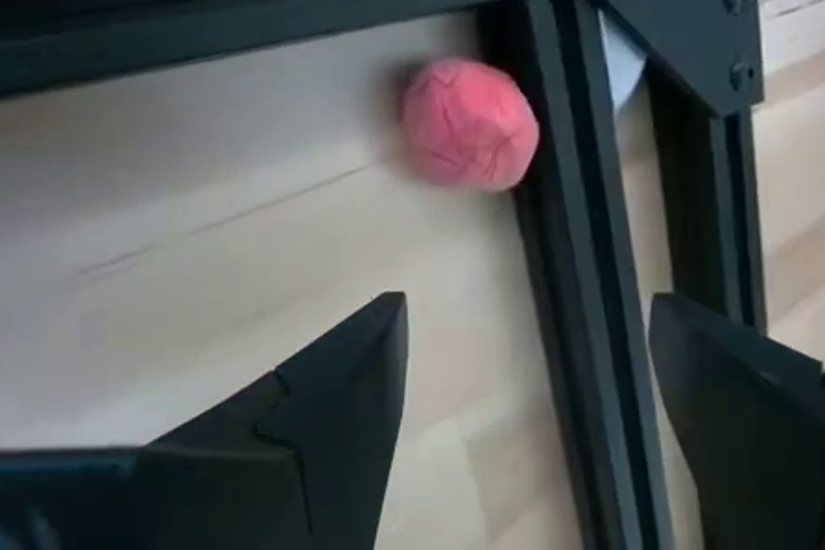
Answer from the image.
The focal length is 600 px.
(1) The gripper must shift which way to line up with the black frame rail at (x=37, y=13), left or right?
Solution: Left
